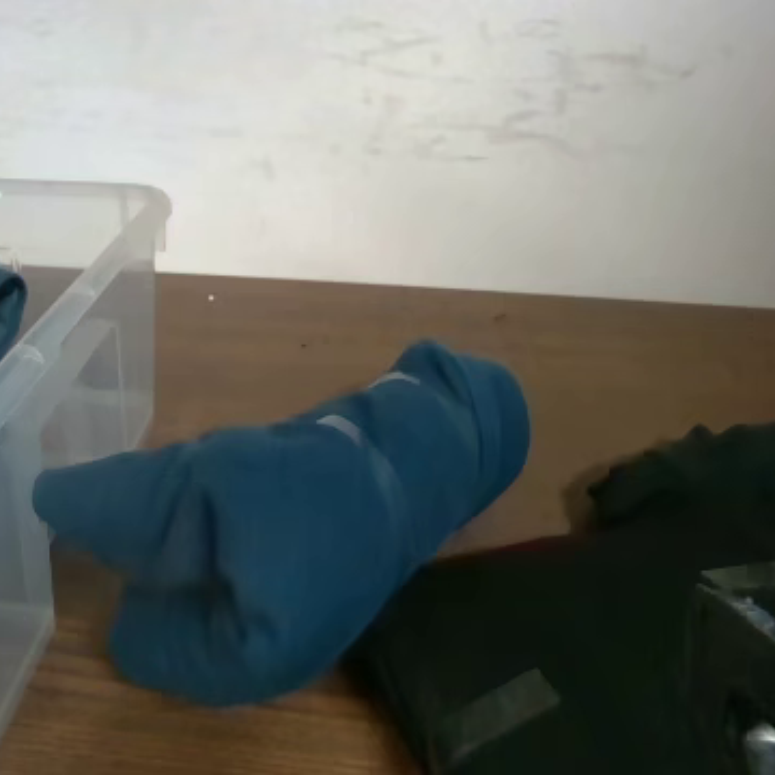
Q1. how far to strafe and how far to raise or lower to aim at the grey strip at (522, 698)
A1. The in-plane displacement between the gripper axis and the grey strip at (522, 698) amounts to 70 mm right and 107 mm down.

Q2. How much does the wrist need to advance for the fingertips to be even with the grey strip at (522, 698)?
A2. To be level with the grey strip at (522, 698), the gripper must still advance 84 mm.

